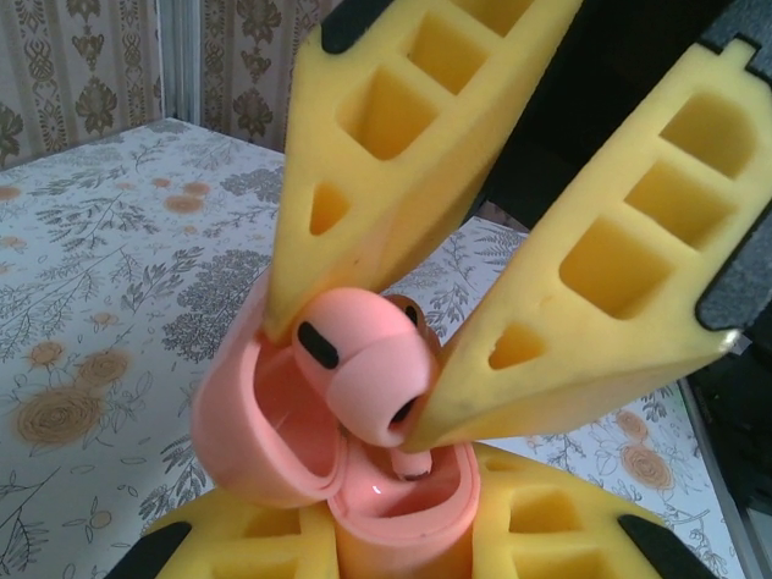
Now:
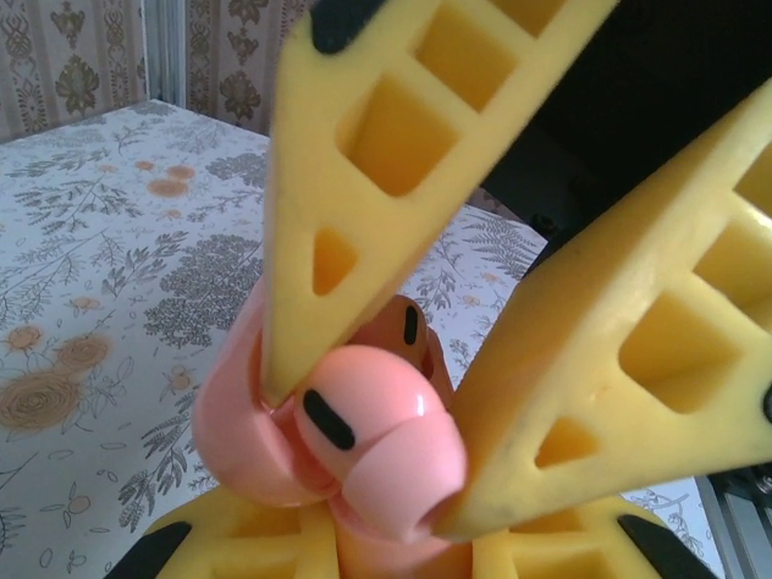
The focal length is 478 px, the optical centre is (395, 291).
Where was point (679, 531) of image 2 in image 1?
[701, 548]
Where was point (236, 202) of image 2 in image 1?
[250, 217]
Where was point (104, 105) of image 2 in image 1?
[121, 124]
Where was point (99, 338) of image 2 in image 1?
[119, 354]
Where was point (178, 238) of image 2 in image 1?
[195, 254]
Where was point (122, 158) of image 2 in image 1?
[139, 175]
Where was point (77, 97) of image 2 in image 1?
[96, 116]
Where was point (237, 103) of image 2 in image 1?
[250, 120]
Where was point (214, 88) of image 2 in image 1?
[227, 106]
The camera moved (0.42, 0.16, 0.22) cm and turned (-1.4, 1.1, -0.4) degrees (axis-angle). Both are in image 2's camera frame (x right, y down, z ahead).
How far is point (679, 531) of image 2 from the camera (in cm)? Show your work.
Same point in image 1: (701, 548)
Lens distortion: small
With the camera's turn undone = (701, 548) rotated by (1.4, -1.1, 0.4) degrees = (683, 532)
Disparity in x = 683 − 679 = 4 px, too small to triangulate
Estimated depth ≈ 31.4 cm
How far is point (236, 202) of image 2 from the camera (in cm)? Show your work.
Same point in image 1: (250, 217)
Lens distortion: small
With the camera's turn undone = (250, 217) rotated by (1.4, -1.1, 0.4) degrees = (240, 203)
Disparity in x = 240 − 236 = 4 px, too small to triangulate
Estimated depth ≈ 51.1 cm
